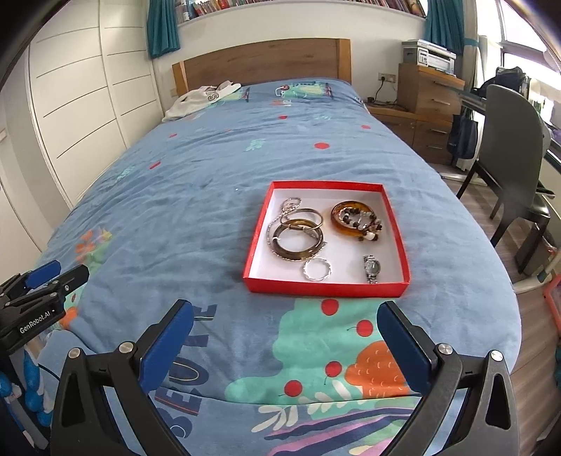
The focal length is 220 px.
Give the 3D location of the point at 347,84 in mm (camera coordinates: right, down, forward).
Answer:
(461, -1147, 1256)

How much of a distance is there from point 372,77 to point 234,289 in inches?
79.62

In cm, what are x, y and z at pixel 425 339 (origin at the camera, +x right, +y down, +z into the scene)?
(5.6, 4.0, 6.7)

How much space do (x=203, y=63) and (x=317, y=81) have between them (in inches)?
41.25

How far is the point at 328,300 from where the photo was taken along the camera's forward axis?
24.7cm

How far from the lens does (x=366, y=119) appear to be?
83.6cm

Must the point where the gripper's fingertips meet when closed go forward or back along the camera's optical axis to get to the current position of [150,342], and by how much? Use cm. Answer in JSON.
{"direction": "back", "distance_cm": 6.4}

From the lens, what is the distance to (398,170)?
0.444 metres

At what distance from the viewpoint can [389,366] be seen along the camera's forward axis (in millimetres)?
185

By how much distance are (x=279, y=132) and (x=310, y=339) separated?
67.2 centimetres

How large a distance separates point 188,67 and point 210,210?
6.273ft

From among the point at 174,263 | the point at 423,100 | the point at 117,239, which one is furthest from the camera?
the point at 423,100

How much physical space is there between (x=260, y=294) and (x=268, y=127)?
682 mm

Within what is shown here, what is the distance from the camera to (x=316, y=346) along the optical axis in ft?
0.701

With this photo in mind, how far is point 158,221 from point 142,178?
0.282m

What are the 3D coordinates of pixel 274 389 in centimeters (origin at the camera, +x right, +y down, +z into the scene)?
(-1.2, 16.2, 19.1)

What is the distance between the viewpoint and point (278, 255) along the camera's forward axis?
1.029 ft

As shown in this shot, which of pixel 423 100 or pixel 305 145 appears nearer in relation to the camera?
pixel 305 145

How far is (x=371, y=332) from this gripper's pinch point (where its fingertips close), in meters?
0.142

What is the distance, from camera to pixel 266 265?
0.997 feet

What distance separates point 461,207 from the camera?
35.8cm

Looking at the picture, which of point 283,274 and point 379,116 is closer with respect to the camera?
point 283,274

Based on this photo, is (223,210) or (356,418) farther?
(223,210)

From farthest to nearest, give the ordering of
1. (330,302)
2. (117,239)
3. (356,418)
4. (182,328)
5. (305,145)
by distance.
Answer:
(305,145) > (117,239) > (330,302) > (356,418) > (182,328)

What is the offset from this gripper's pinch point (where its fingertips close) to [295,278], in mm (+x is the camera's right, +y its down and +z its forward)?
(12, 16, 157)

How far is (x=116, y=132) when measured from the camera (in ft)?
3.622

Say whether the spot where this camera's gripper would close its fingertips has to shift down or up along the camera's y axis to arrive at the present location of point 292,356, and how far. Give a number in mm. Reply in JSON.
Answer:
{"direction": "down", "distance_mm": 92}
